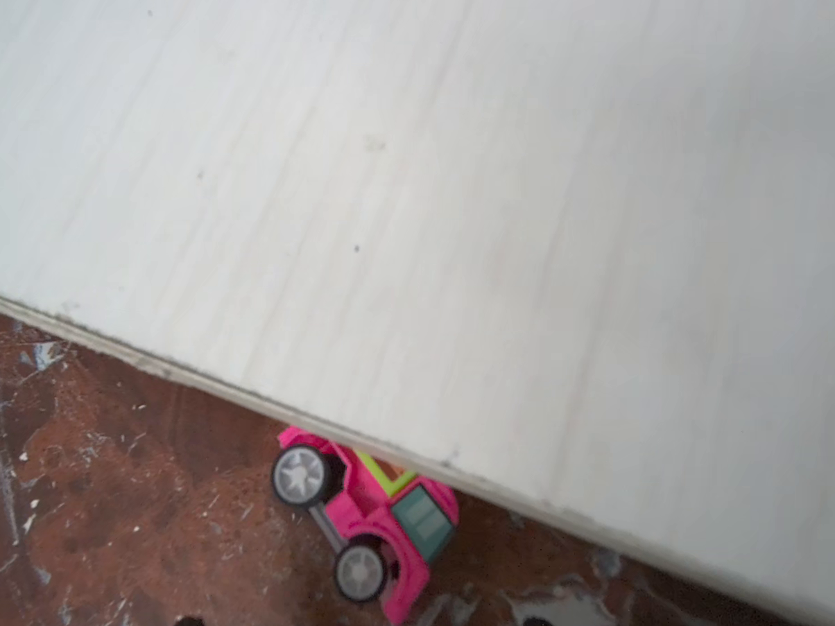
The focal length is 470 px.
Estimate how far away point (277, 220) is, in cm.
7.8
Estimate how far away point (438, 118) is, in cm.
7.7
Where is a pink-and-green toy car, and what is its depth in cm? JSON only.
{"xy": [389, 515], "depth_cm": 10.2}
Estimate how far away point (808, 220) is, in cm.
6.1
